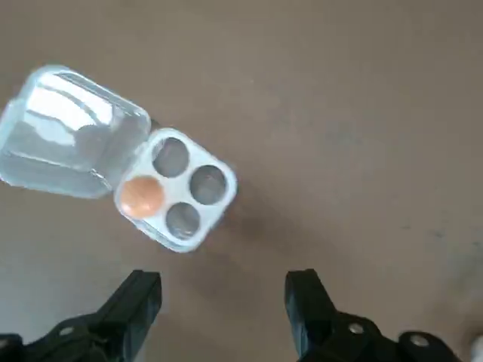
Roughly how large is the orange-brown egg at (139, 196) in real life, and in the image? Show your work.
Actual size ≈ 4.1 cm
Opposite edges: (120, 200), (164, 193)
Apparent size = √((164 - 120)² + (200 - 193)²) = 45 px
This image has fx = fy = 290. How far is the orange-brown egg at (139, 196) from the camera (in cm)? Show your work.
Distance = focal length × actual size / apparent size = 290 × 4.1 / 45 = 26.4 cm
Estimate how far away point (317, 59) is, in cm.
29.9
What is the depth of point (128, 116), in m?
0.278
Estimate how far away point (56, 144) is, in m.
0.257
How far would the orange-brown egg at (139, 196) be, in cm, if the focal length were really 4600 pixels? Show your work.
Distance = focal length × actual size / apparent size = 4600 × 4.1 / 45 = 419.1 cm
